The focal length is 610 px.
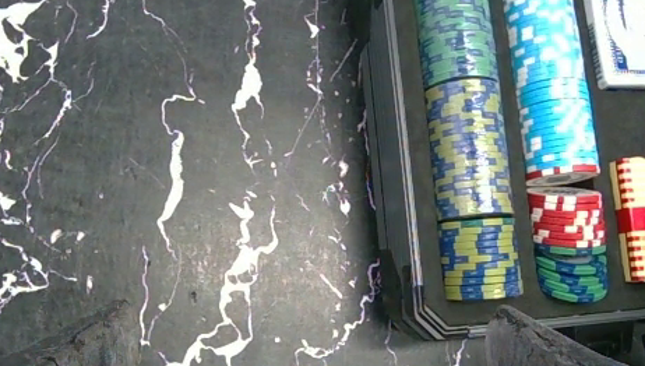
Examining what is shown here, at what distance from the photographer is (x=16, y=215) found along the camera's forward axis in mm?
291

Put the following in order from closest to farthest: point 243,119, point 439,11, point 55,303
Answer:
1. point 55,303
2. point 439,11
3. point 243,119

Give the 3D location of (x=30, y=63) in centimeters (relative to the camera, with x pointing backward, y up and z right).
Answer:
(-31.1, 6.0, -14.8)

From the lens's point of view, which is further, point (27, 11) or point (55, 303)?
point (27, 11)

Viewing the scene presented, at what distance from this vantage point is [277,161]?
33.3 centimetres

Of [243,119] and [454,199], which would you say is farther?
[243,119]

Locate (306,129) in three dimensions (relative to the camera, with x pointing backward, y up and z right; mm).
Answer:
(-341, 29, -9)

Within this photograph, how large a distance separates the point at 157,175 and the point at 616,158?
0.244 meters

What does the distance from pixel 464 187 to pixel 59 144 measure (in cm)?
20.1

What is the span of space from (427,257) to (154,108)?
16.1cm

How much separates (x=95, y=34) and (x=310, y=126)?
12.3cm

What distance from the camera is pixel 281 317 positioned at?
0.313 meters

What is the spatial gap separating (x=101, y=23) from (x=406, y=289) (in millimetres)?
210

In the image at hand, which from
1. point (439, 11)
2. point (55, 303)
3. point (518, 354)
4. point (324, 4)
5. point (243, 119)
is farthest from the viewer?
point (324, 4)

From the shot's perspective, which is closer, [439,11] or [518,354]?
[518,354]

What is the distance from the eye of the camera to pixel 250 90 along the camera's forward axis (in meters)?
0.338

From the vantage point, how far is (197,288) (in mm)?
305

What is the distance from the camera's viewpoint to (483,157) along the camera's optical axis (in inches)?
11.42

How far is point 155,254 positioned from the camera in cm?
30.4

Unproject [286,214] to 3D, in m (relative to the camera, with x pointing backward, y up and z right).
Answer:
(-0.327, -0.017, -0.019)

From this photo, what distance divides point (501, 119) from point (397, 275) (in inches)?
3.63

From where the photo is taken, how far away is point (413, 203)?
0.294 metres

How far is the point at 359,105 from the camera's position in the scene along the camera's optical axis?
13.92 inches
